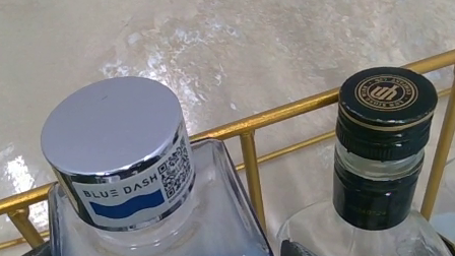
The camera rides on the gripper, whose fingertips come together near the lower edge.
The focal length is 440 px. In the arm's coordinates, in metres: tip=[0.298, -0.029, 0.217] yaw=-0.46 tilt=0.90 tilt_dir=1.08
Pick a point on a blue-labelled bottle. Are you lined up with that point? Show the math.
Blue-labelled bottle: at (163, 254)
Where the gripper would land, going straight down: (172, 251)
Gap right in the picture ≈ -0.002 m
Gap up in the picture ≈ 0.002 m
Picture right, in the arm's axes = (cos(yaw), sin(yaw)) = (cos(-0.46), sin(-0.46)) = (0.896, -0.444)
Picture up, in the arm's axes = (-sin(yaw), cos(yaw)) = (0.444, 0.896)
Move = gap right * picture right + gap up * picture up = -0.002 * (0.896, -0.444) + 0.002 * (0.444, 0.896) = (-0.001, 0.003) m
Target = tip + move = (0.298, -0.029) + (-0.001, 0.003) = (0.297, -0.026) m
Length of the move = sqrt((-0.001)^2 + 0.003^2) = 0.003 m
Lined up (within 0.02 m)? 0.003 < 0.02, so yes
